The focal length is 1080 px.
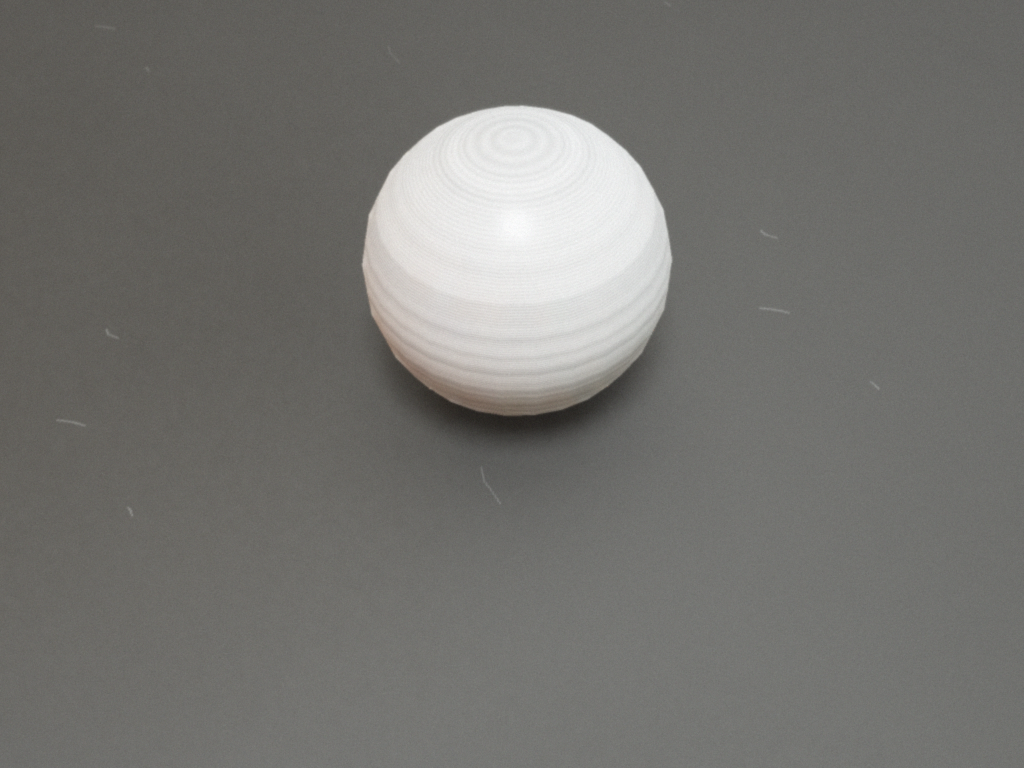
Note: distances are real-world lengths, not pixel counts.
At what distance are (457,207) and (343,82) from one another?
153mm

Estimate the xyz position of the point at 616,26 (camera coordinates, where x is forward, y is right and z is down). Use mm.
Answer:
(358, 34, -118)

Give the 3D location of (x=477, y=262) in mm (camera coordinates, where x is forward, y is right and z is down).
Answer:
(205, -7, -23)

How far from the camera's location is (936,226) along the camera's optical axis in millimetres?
292

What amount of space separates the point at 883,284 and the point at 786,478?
6.9 cm

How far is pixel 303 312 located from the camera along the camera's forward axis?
0.905 ft

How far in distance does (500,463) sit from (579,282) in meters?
0.055

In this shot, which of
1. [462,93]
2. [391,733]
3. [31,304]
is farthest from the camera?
[462,93]

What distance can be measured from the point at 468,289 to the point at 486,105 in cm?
14.2

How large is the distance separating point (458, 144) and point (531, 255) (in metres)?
0.029

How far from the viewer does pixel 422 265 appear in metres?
0.210

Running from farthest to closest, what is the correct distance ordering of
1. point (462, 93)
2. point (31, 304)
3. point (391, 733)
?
1. point (462, 93)
2. point (31, 304)
3. point (391, 733)

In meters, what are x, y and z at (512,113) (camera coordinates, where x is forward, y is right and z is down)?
(0.220, 0.000, -0.055)

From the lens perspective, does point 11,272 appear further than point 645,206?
Yes

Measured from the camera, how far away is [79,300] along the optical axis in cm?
28.0

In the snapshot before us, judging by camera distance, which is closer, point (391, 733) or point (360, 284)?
point (391, 733)

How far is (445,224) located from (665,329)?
0.269ft

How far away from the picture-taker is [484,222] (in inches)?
8.07

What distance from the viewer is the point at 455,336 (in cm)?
21.2

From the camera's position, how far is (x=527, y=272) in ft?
0.671

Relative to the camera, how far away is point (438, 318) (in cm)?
21.1

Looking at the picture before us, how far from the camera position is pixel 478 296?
206mm
